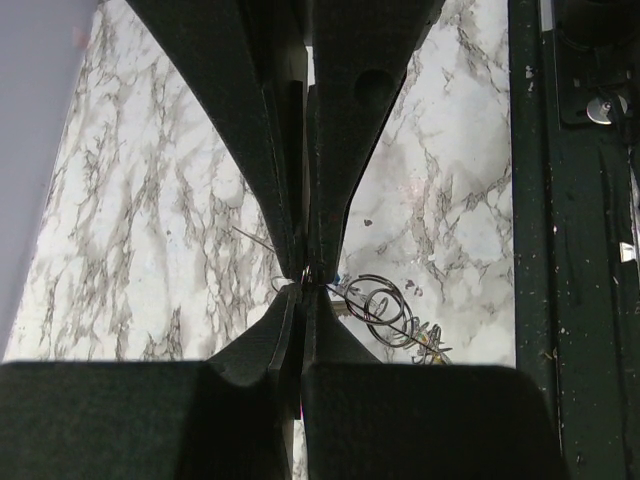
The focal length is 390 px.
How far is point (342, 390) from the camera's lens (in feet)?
0.106

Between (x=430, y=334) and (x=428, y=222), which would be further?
(x=428, y=222)

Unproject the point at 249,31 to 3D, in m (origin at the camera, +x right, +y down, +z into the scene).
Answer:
(-0.013, -0.037, 0.067)

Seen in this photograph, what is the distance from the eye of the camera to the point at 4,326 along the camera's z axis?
0.604 metres

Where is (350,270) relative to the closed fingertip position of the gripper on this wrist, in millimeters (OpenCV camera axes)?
(35, 8, 260)

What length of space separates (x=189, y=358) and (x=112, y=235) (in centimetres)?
23.3

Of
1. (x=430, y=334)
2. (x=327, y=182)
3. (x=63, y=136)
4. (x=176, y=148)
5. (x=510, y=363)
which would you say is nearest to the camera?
(x=327, y=182)

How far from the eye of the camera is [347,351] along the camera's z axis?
0.083 meters

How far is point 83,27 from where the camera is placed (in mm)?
728

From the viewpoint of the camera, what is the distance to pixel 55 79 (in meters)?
0.680

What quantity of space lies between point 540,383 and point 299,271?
29.2 centimetres

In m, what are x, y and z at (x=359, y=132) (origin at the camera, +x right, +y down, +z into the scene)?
(0.008, -0.024, 0.085)

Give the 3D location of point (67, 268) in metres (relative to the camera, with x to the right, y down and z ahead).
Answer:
(-0.387, 0.036, 0.587)

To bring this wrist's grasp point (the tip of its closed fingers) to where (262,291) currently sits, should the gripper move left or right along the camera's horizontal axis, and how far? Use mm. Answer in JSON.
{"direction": "left", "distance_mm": 62}

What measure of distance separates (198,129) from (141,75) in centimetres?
18.5

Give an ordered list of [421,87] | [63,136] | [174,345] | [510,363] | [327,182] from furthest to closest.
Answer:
1. [63,136]
2. [174,345]
3. [421,87]
4. [510,363]
5. [327,182]

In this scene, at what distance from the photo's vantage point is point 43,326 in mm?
577

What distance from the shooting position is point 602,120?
34.6 cm

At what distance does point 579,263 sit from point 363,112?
0.331m

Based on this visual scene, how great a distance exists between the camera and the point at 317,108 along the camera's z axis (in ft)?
0.268

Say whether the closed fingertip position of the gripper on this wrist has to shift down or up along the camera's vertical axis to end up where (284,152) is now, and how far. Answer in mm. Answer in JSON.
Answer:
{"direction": "up", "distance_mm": 41}

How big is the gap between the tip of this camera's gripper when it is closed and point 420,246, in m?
0.259

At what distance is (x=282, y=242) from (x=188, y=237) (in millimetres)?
419

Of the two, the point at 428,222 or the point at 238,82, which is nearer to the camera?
the point at 238,82

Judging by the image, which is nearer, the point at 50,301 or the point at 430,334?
the point at 430,334

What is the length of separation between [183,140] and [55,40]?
36.6 cm

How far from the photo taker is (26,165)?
63.6cm
